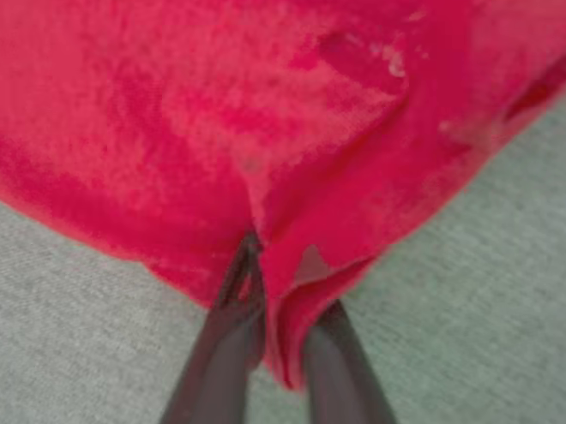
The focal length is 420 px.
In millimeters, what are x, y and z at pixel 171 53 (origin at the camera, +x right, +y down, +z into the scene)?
(-23, -32, 85)

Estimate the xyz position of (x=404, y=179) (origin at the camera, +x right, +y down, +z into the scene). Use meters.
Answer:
(0.024, -0.006, 0.084)

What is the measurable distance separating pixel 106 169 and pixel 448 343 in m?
0.09

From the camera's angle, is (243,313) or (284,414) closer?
(243,313)

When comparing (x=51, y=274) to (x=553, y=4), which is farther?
(x=51, y=274)

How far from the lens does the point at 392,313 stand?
100 mm

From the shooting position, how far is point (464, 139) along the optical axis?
82 mm

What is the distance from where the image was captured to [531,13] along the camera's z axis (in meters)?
0.07

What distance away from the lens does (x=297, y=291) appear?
3.33 inches

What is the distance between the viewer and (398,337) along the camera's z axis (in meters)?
0.10

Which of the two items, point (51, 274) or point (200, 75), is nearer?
point (200, 75)

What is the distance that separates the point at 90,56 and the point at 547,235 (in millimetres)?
105

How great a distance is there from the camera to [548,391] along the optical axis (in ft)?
0.33

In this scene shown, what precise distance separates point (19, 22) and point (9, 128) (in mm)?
23

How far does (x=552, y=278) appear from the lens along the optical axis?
9.5cm

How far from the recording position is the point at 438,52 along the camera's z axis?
7.9 centimetres

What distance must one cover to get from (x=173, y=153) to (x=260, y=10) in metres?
0.03

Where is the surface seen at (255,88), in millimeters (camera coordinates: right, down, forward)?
(-6, -25, 85)

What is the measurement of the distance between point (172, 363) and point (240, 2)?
89 millimetres

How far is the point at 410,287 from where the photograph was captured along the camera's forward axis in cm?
9.8

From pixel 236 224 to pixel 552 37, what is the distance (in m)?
0.07
